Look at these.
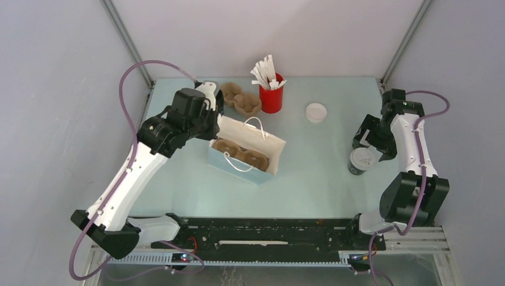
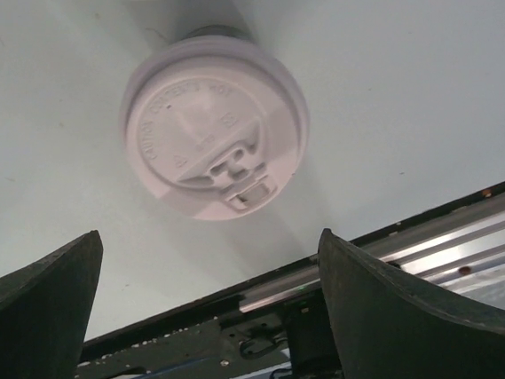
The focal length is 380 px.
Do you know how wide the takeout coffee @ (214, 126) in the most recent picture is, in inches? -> Around 3.3 inches
